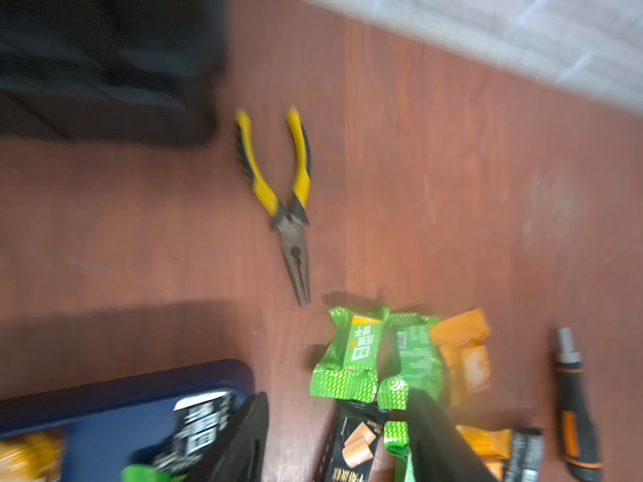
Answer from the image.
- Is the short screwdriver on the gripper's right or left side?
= right
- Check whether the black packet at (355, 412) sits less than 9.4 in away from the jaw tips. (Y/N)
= Y
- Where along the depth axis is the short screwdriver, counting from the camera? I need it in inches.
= 11.5
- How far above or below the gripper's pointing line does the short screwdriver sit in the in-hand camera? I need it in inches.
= 8.4 down
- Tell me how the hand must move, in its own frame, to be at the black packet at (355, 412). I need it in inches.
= 0.5 right, then 5.6 down, then 3.4 forward
